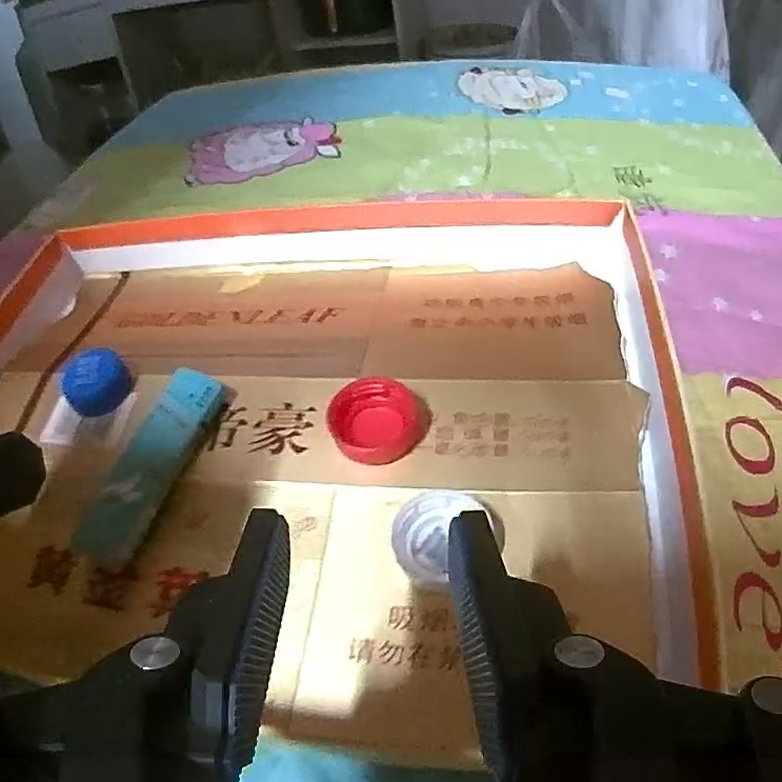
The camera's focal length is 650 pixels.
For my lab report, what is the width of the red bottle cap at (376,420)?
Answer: 3.2 cm
